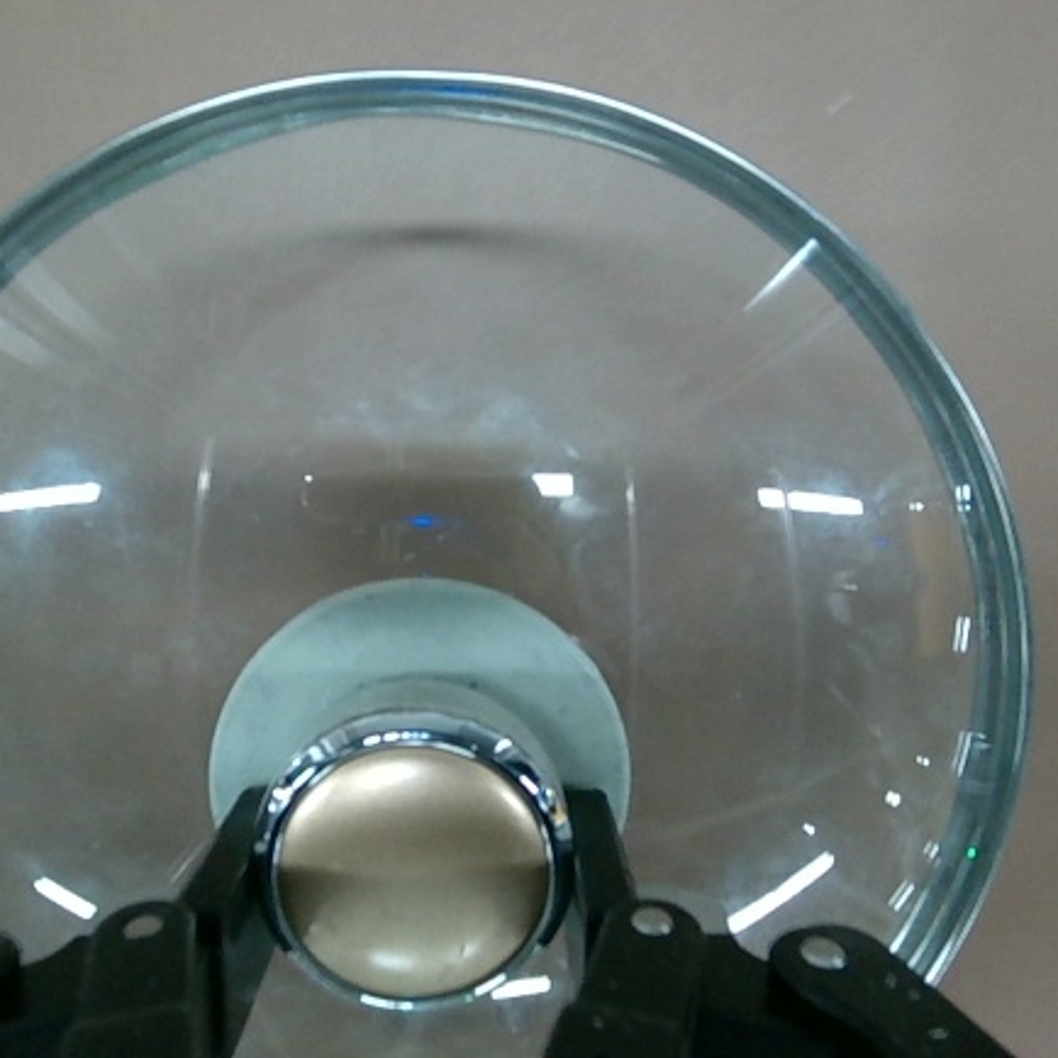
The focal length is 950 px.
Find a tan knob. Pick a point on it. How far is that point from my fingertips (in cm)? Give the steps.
Where the fingertips would meet: pixel (421, 840), depth ≈ 16.4 cm
Tan knob: pixel (410, 861), depth ≈ 12.8 cm
Forward = object depth − fingertip depth = 12.8 − 16.4 = -3.6 cm
Right of the fingertips ≈ 0.1 cm
Down from the fingertips ≈ -1.1 cm
Straight-line distance = √(forward² + right² + down²) = √((-3.6)² + 0.1² + (-1.1)²) = 3.8 cm
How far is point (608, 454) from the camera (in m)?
0.25
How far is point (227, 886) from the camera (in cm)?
12.8
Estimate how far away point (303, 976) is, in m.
0.20
